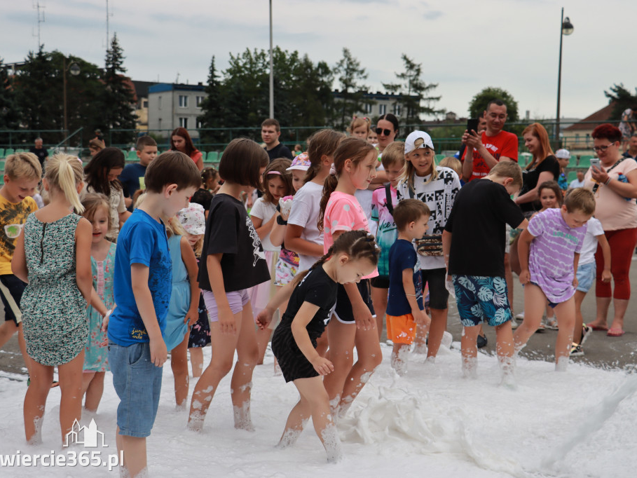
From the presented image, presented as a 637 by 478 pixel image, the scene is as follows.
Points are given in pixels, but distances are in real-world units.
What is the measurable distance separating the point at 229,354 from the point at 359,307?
2.71ft

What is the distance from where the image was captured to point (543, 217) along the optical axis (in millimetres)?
5275

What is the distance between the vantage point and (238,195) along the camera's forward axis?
3.76 metres

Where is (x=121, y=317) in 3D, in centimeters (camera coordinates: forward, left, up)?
(293, 93, -37)

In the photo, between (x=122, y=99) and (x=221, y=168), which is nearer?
(x=221, y=168)

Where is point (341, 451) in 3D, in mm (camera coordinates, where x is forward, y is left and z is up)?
(3531, -133, -1213)

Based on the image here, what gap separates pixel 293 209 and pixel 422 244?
153 centimetres

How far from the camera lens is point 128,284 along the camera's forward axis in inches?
115

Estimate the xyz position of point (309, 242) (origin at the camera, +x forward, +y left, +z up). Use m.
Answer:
(4.22, 0.06, -0.03)

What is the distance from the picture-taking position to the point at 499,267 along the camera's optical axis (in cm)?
484

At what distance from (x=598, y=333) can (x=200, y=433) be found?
179 inches

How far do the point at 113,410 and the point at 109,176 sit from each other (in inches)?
96.7

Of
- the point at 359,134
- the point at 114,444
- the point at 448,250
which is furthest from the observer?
the point at 359,134

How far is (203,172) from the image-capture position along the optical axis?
7.28m

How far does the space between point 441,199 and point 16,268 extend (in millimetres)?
3335

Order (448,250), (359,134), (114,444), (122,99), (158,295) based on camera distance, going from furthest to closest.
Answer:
(122,99)
(359,134)
(448,250)
(114,444)
(158,295)

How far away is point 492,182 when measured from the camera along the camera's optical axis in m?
4.85

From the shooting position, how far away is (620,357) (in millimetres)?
5589

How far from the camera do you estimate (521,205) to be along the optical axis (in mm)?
6758

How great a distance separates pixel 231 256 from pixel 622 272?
4.74m

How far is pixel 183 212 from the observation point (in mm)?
4612

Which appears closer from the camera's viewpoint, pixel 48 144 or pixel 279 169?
pixel 279 169

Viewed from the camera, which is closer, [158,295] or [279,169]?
[158,295]
